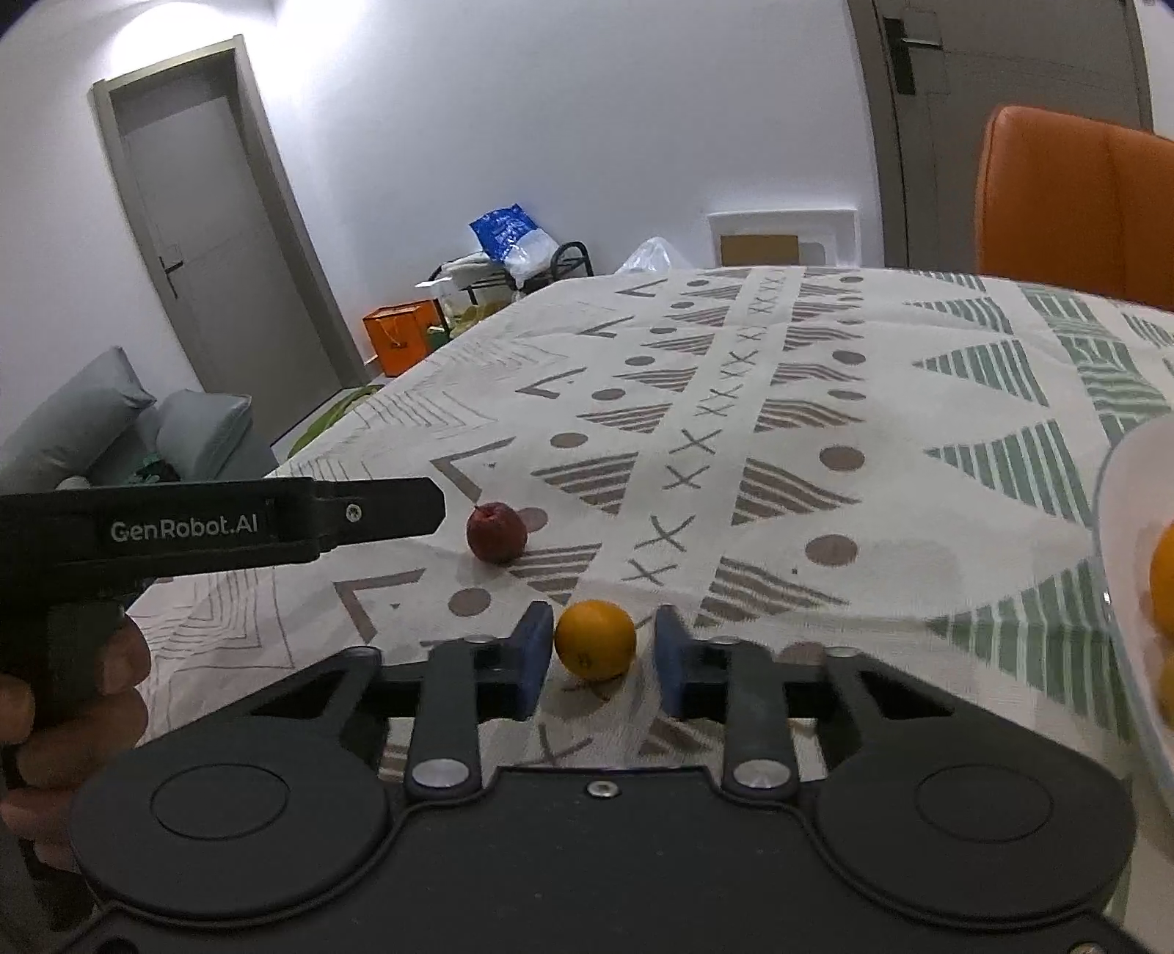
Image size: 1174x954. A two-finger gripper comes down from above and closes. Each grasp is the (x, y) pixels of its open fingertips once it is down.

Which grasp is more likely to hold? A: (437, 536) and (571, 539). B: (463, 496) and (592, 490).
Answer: A

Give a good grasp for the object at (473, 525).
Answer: [[465, 598], [523, 489]]

